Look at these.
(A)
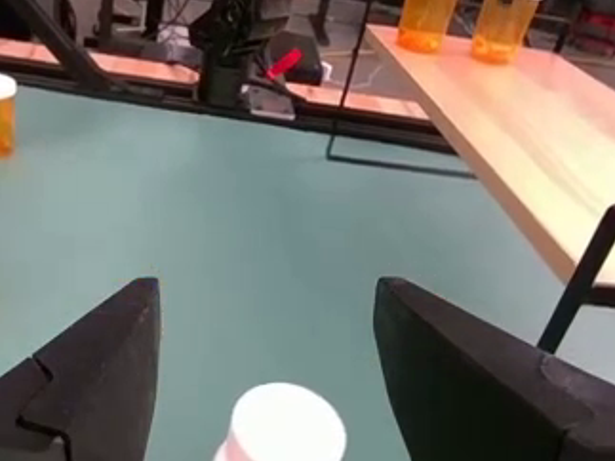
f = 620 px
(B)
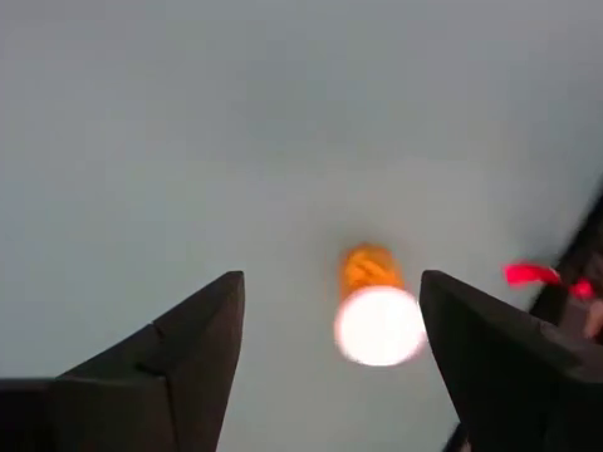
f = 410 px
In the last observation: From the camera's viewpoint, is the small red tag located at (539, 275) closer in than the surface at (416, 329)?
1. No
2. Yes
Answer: 1.
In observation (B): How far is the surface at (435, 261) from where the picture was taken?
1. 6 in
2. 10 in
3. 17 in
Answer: 2.
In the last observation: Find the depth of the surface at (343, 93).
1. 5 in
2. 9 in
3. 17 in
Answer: 2.
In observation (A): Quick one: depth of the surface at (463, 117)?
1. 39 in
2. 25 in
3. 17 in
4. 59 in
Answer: 3.
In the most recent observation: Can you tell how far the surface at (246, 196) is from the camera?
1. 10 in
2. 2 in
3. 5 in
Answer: 1.
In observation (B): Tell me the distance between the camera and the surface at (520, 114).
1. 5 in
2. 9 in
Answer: 2.
